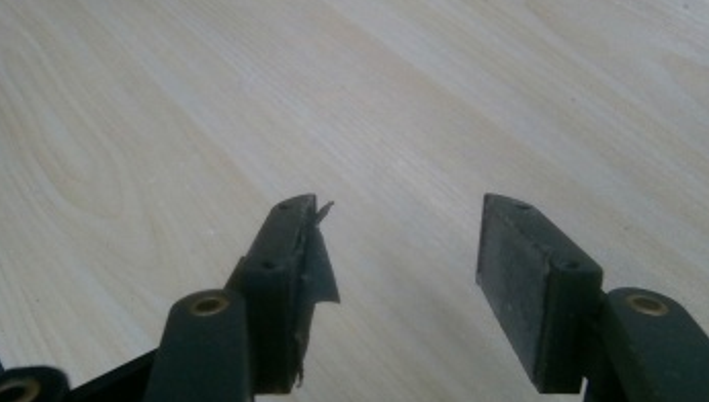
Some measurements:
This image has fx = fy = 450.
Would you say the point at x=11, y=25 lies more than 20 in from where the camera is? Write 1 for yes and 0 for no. 0
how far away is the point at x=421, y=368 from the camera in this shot About 0.152 m.
